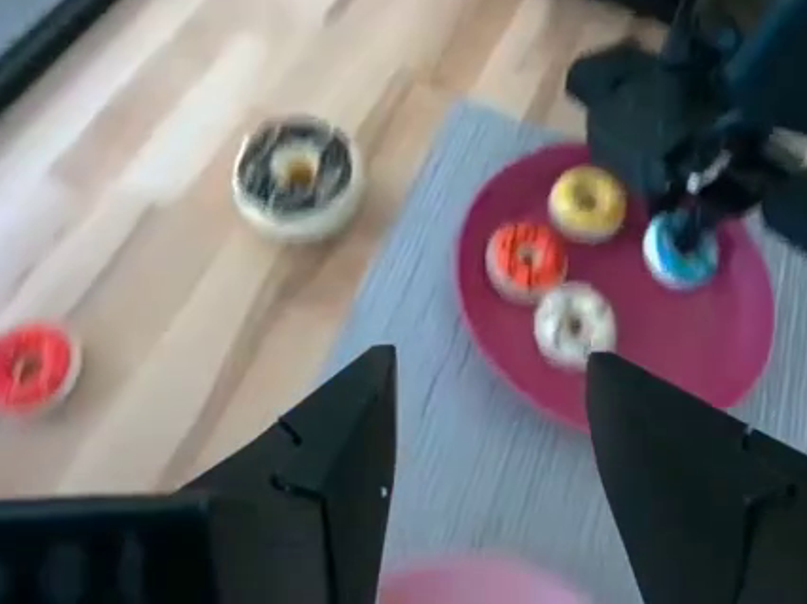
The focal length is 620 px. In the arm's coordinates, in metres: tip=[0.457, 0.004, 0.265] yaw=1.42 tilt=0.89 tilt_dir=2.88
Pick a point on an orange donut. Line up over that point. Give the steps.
Orange donut: at (525, 260)
Where the gripper would land: (402, 547)
Gap right in the image ≈ 0.067 m
Gap up in the image ≈ 0.159 m
Image right, in the arm's axes = (cos(yaw), sin(yaw)) = (cos(1.42), sin(1.42)) = (0.150, 0.989)
Image up, in the arm's axes = (-sin(yaw), cos(yaw)) = (-0.989, 0.150)
Move = gap right × image right + gap up × image up = 0.067 × (0.150, 0.989) + 0.159 × (-0.989, 0.150) = (-0.147, 0.090) m
New position = tip + move = (0.457, 0.004) + (-0.147, 0.090) = (0.310, 0.094) m
Distance to move = √((-0.147)² + 0.090²) = 0.172 m
Already lined up (within 0.02 m)? 0.172 ≥ 0.02, so no
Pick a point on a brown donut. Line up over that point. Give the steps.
Brown donut: at (294, 175)
Where the gripper would land: (402, 547)
Gap right in the image ≈ -0.079 m
Gap up in the image ≈ 0.206 m
Image right, in the arm's axes = (cos(yaw), sin(yaw)) = (cos(1.42), sin(1.42)) = (0.150, 0.989)
Image up, in the arm's axes = (-sin(yaw), cos(yaw)) = (-0.989, 0.150)
Move = gap right × image right + gap up × image up = -0.079 × (0.150, 0.989) + 0.206 × (-0.989, 0.150) = (-0.216, -0.047) m
New position = tip + move = (0.457, 0.004) + (-0.216, -0.047) = (0.241, -0.043) m
Distance to move = √((-0.216)² + (-0.047)²) = 0.221 m
Already lined up (within 0.02 m)? 0.221 ≥ 0.02, so no
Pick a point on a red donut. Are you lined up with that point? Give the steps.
Red donut: at (27, 368)
Where the gripper would land: (402, 547)
Gap right in the image ≈ -0.209 m
Gap up in the image ≈ 0.083 m
Image right, in the arm's axes = (cos(yaw), sin(yaw)) = (cos(1.42), sin(1.42)) = (0.150, 0.989)
Image up, in the arm's axes = (-sin(yaw), cos(yaw)) = (-0.989, 0.150)
Move = gap right × image right + gap up × image up = -0.209 × (0.150, 0.989) + 0.083 × (-0.989, 0.150) = (-0.113, -0.194) m
New position = tip + move = (0.457, 0.004) + (-0.113, -0.194) = (0.344, -0.190) m
Distance to move = √((-0.113)² + (-0.194)²) = 0.225 m
Lined up (within 0.02 m)? 0.225 ≥ 0.02, so no
